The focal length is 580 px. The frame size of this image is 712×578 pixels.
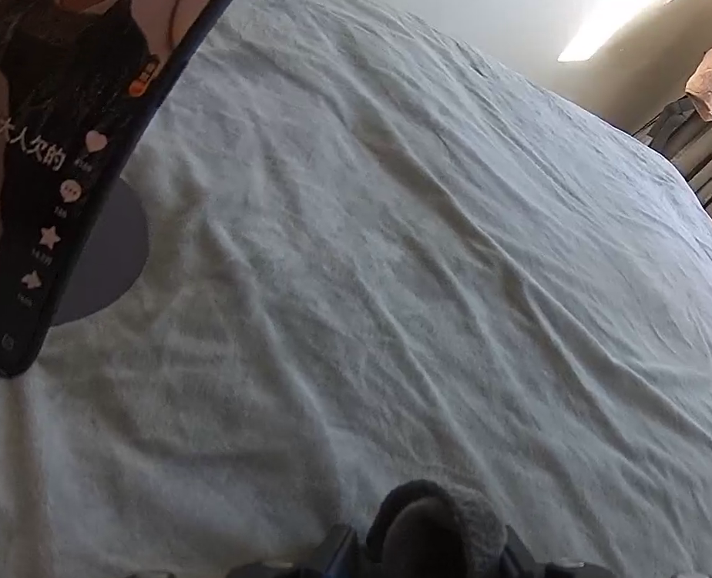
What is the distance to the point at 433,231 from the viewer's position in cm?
33.4

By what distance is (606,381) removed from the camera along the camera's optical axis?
33.0cm

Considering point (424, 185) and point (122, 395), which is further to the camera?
point (424, 185)

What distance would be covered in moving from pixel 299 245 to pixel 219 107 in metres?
0.109

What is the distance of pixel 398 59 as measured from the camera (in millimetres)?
530

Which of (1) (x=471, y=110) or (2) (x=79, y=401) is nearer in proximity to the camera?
(2) (x=79, y=401)

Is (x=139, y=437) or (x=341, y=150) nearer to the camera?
(x=139, y=437)

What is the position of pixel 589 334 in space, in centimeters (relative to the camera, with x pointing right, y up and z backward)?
(14.8, -2.6, -34.5)

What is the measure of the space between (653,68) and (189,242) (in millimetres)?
2424

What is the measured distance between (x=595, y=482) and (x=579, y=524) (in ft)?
0.110

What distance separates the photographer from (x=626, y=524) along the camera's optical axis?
0.786 feet

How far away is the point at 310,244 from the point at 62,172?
0.139 meters

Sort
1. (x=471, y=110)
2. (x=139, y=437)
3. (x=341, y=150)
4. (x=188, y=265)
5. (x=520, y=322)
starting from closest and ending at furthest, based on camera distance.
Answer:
(x=139, y=437)
(x=188, y=265)
(x=520, y=322)
(x=341, y=150)
(x=471, y=110)

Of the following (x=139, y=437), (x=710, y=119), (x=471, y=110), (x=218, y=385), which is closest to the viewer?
(x=139, y=437)

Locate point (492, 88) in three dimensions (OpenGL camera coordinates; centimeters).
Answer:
(16.4, 26.2, -69.4)

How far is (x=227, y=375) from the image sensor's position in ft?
0.586

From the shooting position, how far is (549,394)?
11.17 inches

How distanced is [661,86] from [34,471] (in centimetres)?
262.3

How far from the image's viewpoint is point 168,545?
12.7 cm

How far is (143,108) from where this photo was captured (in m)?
0.131

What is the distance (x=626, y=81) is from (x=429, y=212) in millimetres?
2193

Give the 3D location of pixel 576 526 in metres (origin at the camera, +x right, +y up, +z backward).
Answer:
(0.095, -0.101, -0.220)

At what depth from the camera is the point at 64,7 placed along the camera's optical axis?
11.8cm
